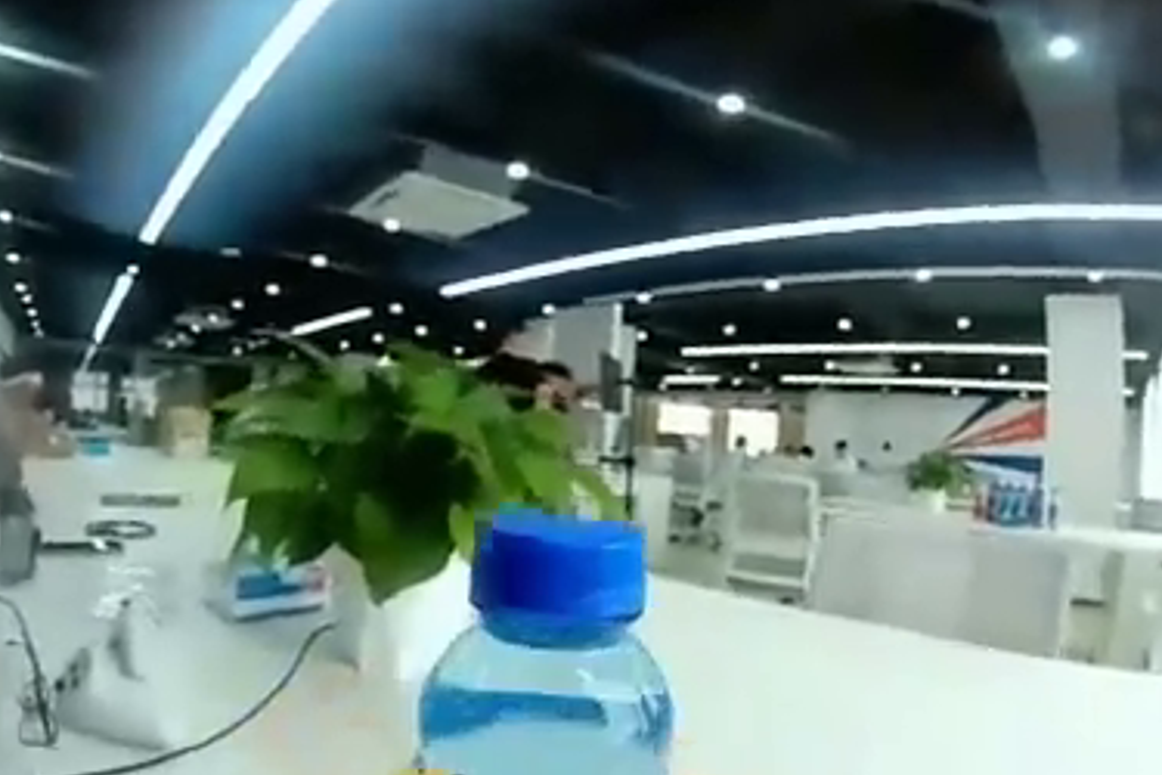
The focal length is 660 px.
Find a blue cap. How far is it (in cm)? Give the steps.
Location: (537, 562)
Edges: (477, 558), (646, 572)
Size in the image = √((646 - 477)² + (572 - 558)²) = 170 px
True size ≈ 3.7 cm
Depth = focal length · true size / size in the image = 660 · 3.7 / 170 = 14.4 cm
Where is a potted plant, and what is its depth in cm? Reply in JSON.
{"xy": [373, 463], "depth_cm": 52.5}
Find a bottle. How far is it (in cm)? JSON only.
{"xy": [546, 708], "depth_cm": 13.0}
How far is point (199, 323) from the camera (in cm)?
466.2
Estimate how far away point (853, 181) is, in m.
3.26
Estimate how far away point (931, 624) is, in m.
0.91
